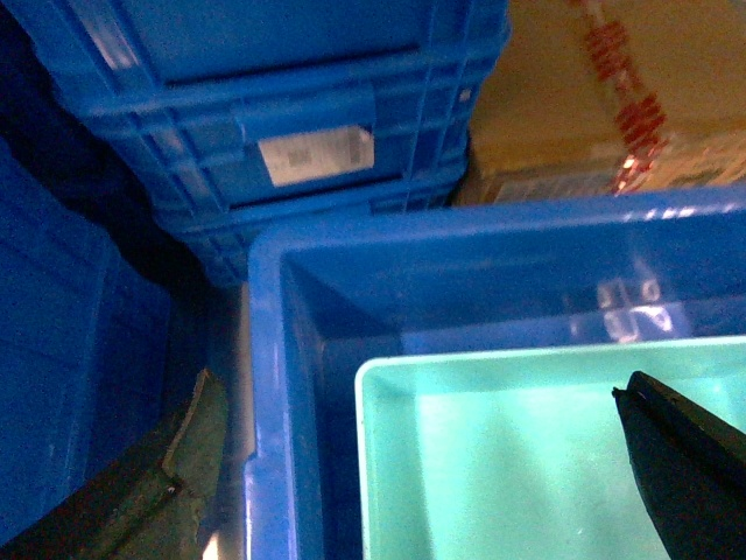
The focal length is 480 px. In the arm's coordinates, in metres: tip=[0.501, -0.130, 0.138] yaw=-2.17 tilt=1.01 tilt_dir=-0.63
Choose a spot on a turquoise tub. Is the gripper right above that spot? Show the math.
Turquoise tub: at (513, 468)
Where the gripper would land: (387, 495)
Gap right in the image ≈ 0.097 m
Gap up in the image ≈ 0.017 m
Image right, in the arm's axes = (cos(yaw), sin(yaw)) = (cos(-2.17), sin(-2.17)) = (-0.564, -0.826)
Image up, in the arm's axes = (-sin(yaw), cos(yaw)) = (0.826, -0.564)
Move = gap right × image right + gap up × image up = 0.097 × (-0.564, -0.826) + 0.017 × (0.826, -0.564) = (-0.041, -0.090) m
Target = tip + move = (0.501, -0.130) + (-0.041, -0.090) = (0.460, -0.220) m
Distance to move = √((-0.041)² + (-0.090)²) = 0.099 m
Lined up (within 0.02 m)? 0.099 ≥ 0.02, so no
